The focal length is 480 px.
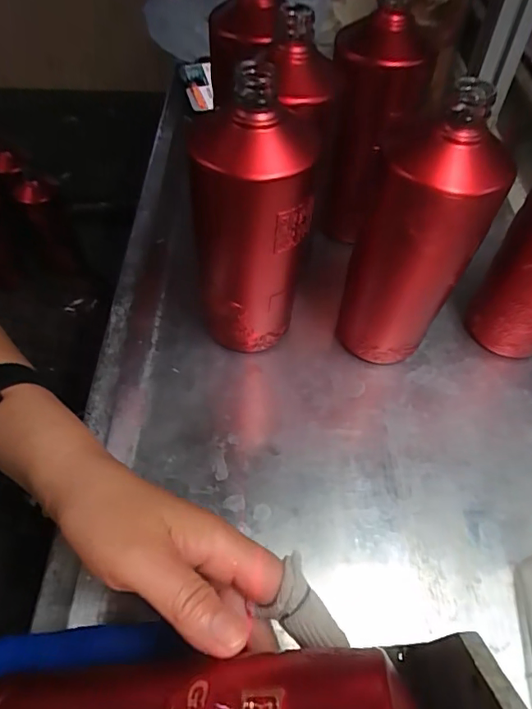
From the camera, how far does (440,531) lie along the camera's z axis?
344mm

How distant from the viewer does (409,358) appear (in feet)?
1.401

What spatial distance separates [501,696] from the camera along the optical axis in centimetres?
19.3

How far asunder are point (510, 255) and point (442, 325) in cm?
9.3

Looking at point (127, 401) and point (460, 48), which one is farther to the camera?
point (460, 48)

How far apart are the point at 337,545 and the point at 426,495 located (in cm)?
7.8

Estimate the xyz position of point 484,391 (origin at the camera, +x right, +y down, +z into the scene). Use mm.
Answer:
(186, 31, 412)

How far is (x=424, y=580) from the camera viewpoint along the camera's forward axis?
32.6 cm

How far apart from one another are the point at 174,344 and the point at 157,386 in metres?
0.046

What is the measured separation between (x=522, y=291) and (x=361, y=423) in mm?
164

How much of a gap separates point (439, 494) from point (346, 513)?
73 millimetres

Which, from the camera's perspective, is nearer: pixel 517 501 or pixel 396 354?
pixel 517 501

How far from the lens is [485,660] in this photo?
210 mm

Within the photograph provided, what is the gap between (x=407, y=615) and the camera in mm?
314

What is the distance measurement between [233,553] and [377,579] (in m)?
0.143

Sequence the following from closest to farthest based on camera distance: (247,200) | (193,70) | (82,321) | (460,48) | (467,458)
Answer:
1. (247,200)
2. (467,458)
3. (460,48)
4. (193,70)
5. (82,321)

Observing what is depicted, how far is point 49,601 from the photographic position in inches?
11.83

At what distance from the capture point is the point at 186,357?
1.384 ft

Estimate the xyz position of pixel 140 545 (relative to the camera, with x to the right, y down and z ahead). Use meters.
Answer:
(-0.054, 0.082, 0.207)

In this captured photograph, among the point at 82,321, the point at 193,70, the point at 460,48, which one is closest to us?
the point at 460,48

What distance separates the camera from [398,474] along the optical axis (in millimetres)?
367

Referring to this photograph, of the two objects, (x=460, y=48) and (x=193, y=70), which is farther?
(x=193, y=70)

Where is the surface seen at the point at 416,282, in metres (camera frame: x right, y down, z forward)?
(0.107, -0.051, 0.342)
